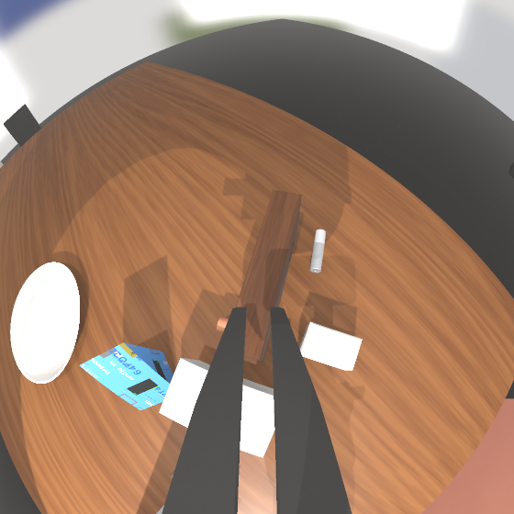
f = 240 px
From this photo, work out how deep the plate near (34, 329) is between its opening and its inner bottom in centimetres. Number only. 1.2
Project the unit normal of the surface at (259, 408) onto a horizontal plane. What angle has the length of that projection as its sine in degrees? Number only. 0
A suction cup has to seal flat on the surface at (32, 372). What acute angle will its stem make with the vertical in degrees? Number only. 35
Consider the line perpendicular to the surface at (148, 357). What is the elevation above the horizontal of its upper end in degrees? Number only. 0
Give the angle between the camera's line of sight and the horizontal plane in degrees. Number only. 64
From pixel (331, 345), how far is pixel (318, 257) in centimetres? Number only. 8.4
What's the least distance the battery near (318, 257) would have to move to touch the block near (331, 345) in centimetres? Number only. 5.1
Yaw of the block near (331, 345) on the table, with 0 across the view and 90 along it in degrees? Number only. 22
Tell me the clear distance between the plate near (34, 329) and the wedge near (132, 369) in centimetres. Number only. 6.2
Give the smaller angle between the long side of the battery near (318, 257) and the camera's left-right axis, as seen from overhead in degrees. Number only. 76
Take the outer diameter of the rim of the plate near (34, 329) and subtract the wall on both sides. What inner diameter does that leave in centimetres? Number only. 15.2
